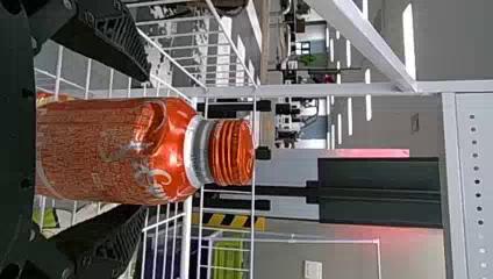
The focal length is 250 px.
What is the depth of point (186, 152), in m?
0.13
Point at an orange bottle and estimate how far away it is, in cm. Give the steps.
Pixel: (134, 151)
Edges: (145, 98), (145, 204)
Size in the image = 204 - 98 = 106 px
True size ≈ 5.9 cm
Depth = focal length · true size / size in the image = 250 · 5.9 / 106 = 13.9 cm
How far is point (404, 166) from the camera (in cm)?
118.5
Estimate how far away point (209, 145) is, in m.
0.13
